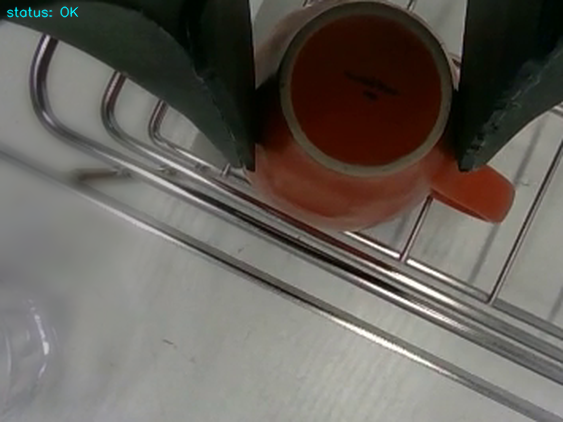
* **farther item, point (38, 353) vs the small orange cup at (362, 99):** point (38, 353)
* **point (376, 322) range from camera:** 20.9 cm
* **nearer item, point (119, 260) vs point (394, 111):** point (394, 111)
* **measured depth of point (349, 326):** 21.0 cm
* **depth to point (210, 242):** 21.7 cm
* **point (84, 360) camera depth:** 21.8 cm
